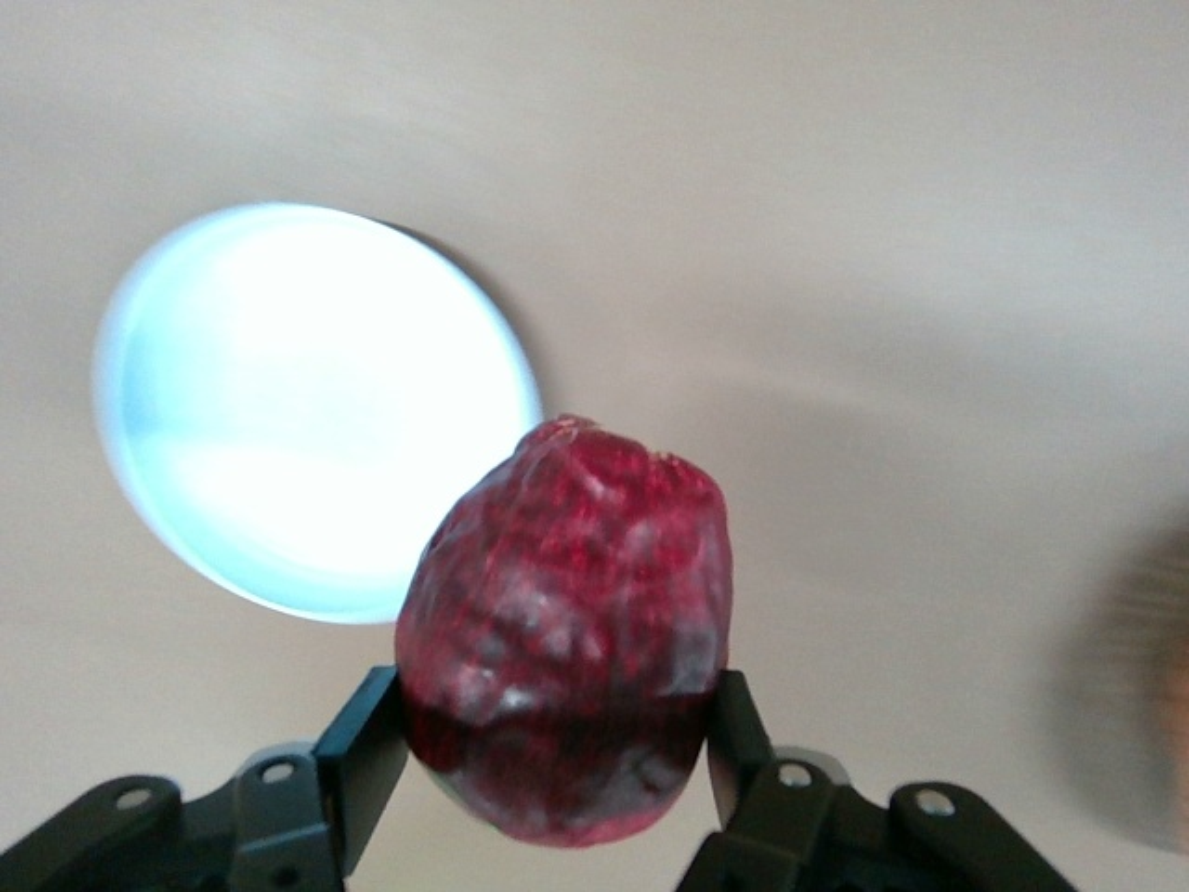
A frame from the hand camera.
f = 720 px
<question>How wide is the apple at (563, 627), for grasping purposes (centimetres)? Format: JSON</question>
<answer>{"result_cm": 6.0}</answer>
